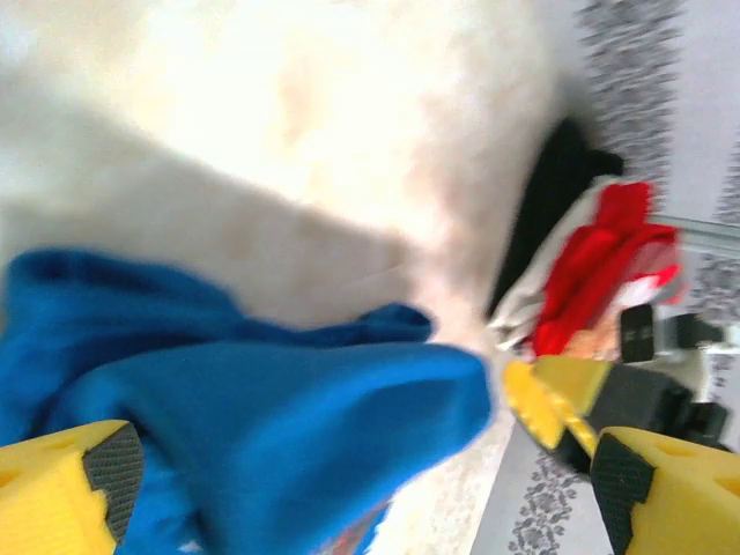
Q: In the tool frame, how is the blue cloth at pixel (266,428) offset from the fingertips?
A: 2.9 centimetres to the left / 2.5 centimetres down / 3.1 centimetres forward
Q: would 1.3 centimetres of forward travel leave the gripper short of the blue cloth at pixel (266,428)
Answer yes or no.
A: yes
